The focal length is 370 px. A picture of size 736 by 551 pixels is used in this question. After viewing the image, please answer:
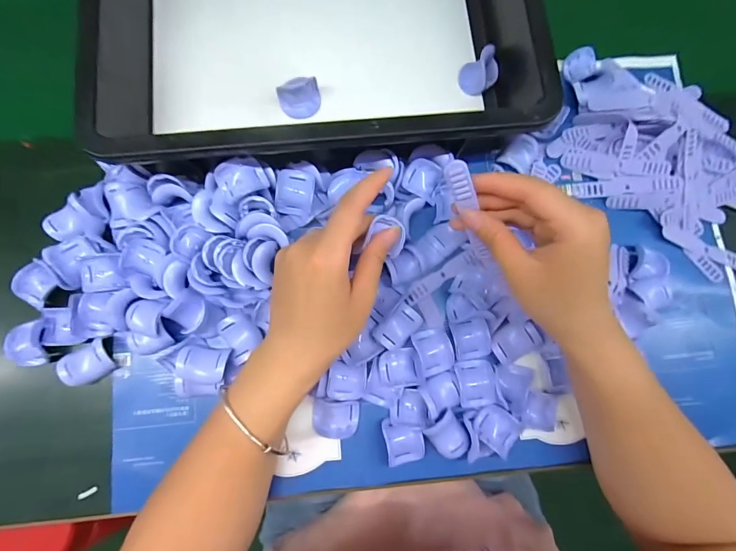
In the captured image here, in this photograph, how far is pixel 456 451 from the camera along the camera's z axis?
303 millimetres

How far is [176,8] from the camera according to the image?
1.195 feet

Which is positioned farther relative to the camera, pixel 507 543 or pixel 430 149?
pixel 507 543

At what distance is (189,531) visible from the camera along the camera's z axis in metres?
0.255

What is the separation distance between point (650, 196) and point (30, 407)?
0.619 metres

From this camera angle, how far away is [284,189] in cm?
31.7

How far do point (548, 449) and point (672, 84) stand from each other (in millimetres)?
372

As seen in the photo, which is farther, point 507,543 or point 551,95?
point 507,543

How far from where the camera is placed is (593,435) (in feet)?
0.950

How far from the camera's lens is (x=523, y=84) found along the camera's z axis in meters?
0.332

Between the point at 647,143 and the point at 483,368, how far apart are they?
24.8cm

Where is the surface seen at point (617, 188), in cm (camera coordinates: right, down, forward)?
(22.8, -8.0, 34.0)

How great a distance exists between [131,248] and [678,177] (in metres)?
0.480

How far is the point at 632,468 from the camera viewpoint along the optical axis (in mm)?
266

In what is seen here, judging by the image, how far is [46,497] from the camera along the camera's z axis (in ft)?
1.252

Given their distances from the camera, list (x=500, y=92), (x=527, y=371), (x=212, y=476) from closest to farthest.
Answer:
(x=212, y=476)
(x=527, y=371)
(x=500, y=92)

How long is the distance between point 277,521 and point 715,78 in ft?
5.025

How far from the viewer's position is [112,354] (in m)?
0.318

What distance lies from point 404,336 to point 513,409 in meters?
0.111

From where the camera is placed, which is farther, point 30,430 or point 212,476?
point 30,430

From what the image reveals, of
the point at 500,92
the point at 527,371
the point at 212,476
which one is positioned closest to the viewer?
the point at 212,476

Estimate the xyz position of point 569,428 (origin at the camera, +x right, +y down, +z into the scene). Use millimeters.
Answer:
(171, 130, 316)

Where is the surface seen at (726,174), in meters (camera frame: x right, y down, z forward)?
(0.331, -0.093, 0.344)
